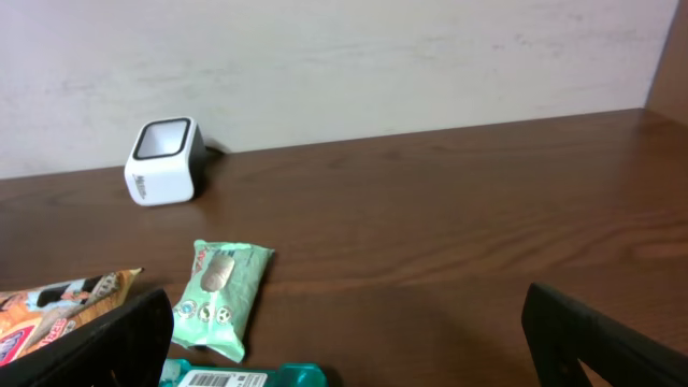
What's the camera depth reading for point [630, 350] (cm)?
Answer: 6.3
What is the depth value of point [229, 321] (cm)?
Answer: 26.9
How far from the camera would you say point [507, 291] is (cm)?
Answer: 29.9
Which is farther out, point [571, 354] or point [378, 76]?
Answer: point [378, 76]
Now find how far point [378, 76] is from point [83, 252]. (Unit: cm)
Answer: 47.0
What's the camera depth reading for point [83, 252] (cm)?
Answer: 41.4
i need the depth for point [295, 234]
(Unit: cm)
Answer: 39.8
